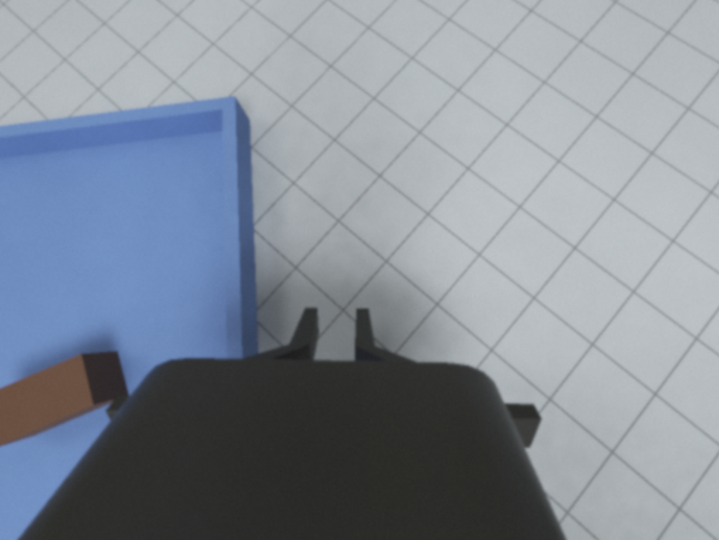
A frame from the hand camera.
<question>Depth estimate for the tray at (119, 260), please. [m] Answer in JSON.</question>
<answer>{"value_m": 0.179}</answer>
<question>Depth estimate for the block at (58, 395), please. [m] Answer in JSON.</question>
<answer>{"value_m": 0.147}</answer>
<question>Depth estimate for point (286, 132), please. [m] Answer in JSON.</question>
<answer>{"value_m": 0.190}</answer>
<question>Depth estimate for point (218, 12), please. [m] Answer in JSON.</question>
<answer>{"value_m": 0.208}</answer>
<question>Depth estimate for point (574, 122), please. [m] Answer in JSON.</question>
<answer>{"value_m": 0.180}</answer>
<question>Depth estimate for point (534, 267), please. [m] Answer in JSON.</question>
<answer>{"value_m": 0.167}</answer>
